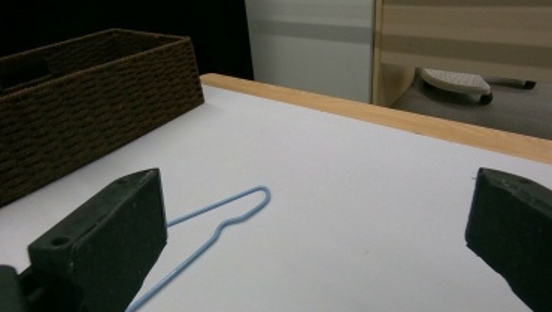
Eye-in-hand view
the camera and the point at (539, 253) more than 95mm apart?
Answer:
no
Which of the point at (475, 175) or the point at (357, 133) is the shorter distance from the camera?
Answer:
The point at (475, 175) is in front.
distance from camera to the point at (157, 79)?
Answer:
Roughly 524mm from the viewpoint.
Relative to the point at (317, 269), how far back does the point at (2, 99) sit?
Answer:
106mm, approximately.
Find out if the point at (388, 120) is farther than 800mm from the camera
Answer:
no
